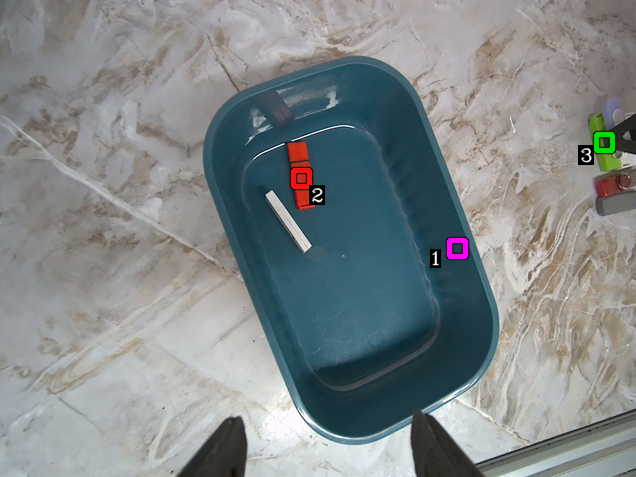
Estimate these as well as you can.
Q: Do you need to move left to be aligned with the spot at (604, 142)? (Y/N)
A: N
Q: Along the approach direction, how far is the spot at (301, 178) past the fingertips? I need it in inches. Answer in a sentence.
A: The axial distance from the jaws to the spot at (301, 178) is 7.5 inches.
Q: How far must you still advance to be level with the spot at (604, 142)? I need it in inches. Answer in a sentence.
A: The forward offset of the spot at (604, 142) from the gripper's fingertips along the gripper's axis is 10.4 inches.
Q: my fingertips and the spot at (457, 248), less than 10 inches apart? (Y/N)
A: Y
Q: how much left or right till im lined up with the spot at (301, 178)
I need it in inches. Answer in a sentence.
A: The left-right offset of the spot at (301, 178) with respect to the end effector is 1.0 inches left.
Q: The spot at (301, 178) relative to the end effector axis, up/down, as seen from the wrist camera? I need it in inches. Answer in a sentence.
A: In the end effector frame, the vertical misalignment between the approach axis and the spot at (301, 178) is 1.5 inches up.
